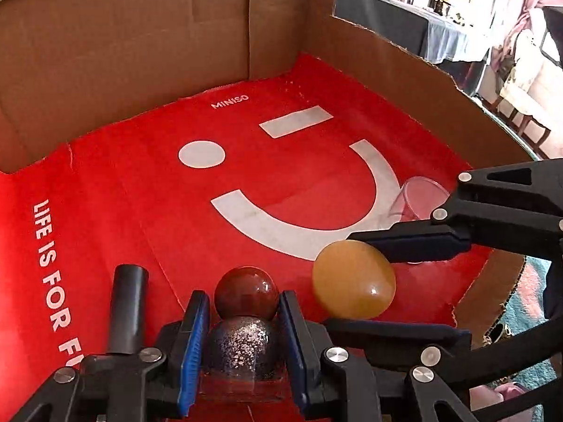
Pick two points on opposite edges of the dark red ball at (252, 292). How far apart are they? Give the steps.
True span ≈ 2.5 cm
Opposite edges: (215, 291), (278, 293)
Span in the image = √((278 − 215)² + (293 − 291)²) = 63 px
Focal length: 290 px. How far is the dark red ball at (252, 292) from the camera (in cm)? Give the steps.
Distance = focal length × true span / span in the image = 290 × 2.5 / 63 = 11.5 cm
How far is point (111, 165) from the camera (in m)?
0.183
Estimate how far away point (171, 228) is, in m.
0.154
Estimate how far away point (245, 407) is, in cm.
10.2
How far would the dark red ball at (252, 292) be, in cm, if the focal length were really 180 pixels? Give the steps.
Distance = focal length × true span / span in the image = 180 × 2.5 / 63 = 7.1 cm
